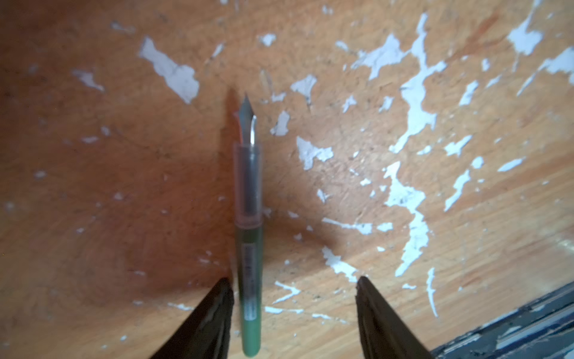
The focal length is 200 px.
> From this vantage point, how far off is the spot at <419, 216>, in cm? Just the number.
10.8
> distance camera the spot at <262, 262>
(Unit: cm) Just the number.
9.9
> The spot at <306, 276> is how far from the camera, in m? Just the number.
0.107
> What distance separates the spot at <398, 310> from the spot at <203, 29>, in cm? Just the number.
17.7
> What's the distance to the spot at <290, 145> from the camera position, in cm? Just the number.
8.0
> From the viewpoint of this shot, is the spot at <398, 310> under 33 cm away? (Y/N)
Y.
